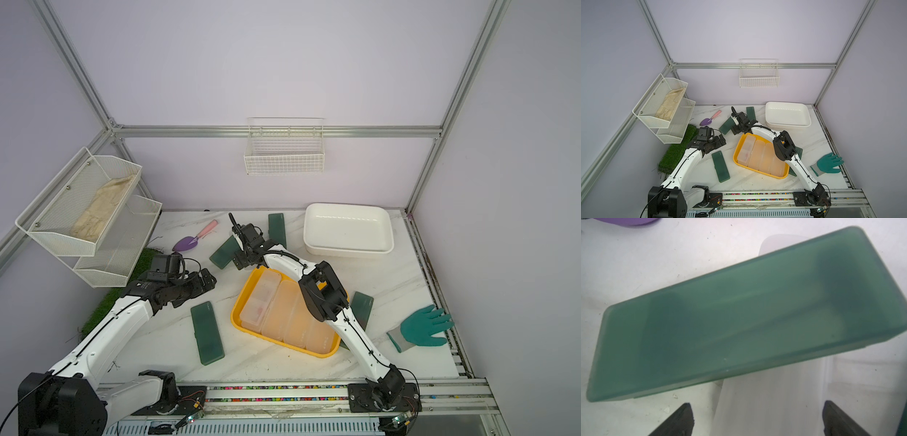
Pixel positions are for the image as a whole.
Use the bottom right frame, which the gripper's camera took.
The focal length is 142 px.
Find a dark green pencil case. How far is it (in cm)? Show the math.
Location: (742, 315)
Opposite edges: (590, 374), (891, 276)
Size in the image = sqrt((891 - 590)^2 + (374 - 276)^2) = 317 px
Actual size ≈ 21.6 cm
Distance from the camera = focal length * actual size / size in the image = 142 * 21.6 / 317 = 9.7 cm
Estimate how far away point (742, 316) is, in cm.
9.1
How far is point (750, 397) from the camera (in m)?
0.11
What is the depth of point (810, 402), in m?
0.11
